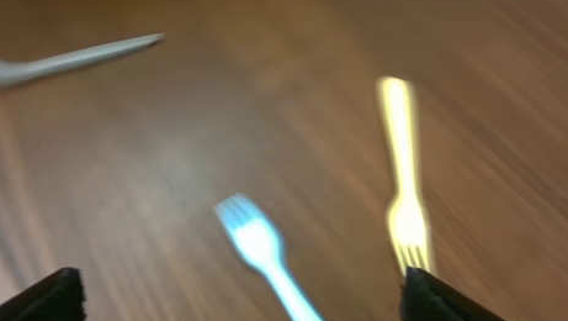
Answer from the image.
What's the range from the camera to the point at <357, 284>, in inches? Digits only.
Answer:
10.7
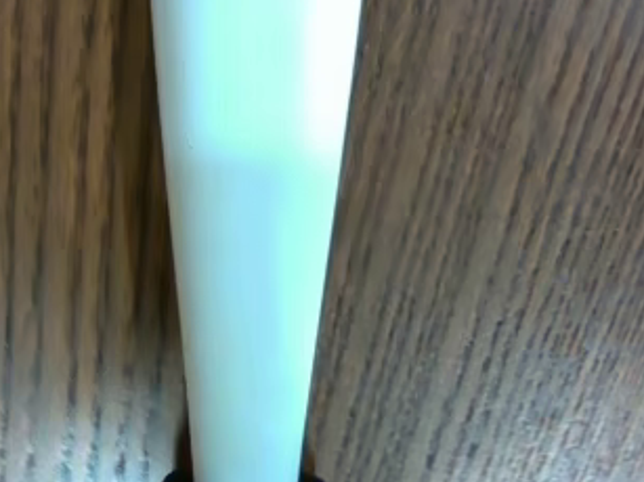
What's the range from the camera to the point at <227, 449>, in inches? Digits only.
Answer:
3.2
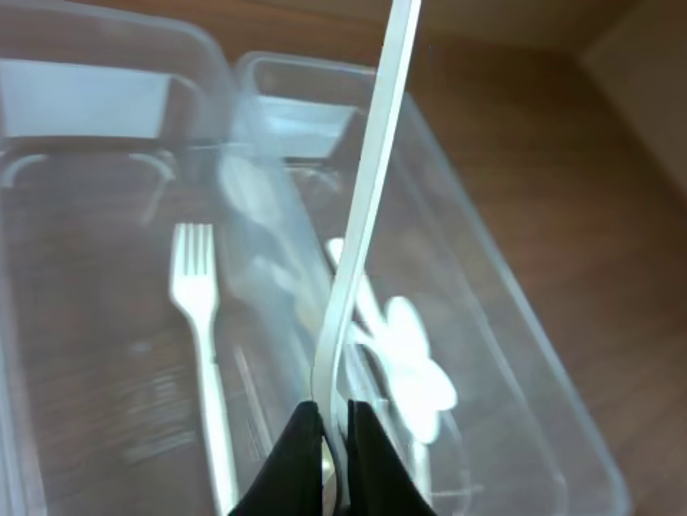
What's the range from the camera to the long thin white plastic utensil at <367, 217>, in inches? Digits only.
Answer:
4.1
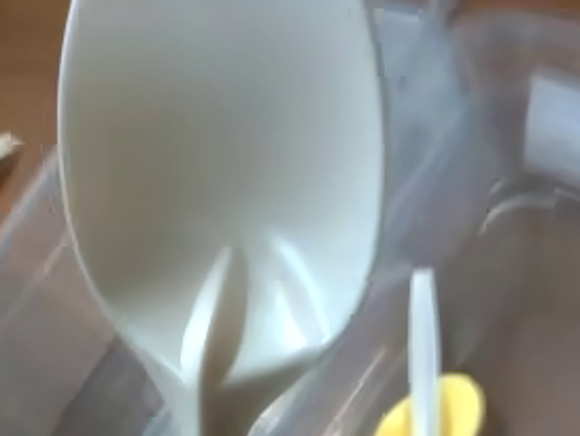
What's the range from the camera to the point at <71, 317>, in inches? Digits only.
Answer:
15.2
